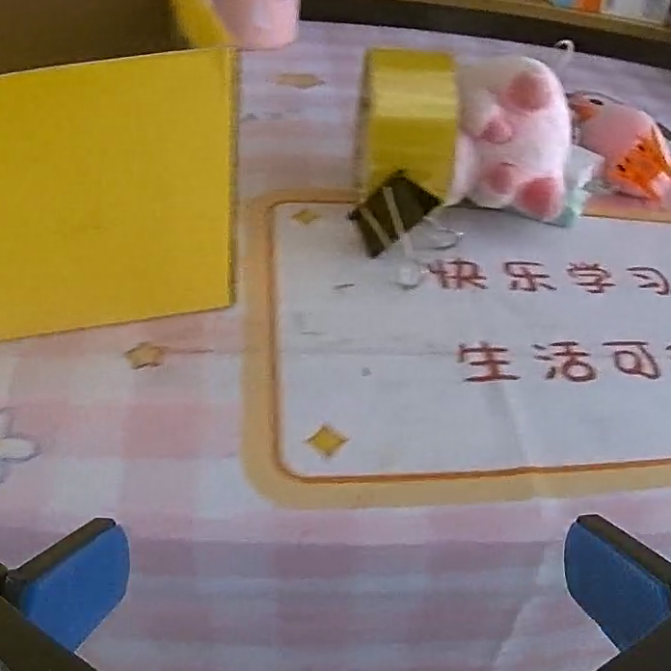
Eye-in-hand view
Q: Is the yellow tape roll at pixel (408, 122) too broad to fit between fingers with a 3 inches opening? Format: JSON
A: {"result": false}
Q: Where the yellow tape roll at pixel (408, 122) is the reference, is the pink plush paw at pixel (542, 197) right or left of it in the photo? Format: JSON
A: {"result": "right"}
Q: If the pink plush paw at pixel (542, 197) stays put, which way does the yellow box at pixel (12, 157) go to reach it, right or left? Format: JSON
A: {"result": "right"}
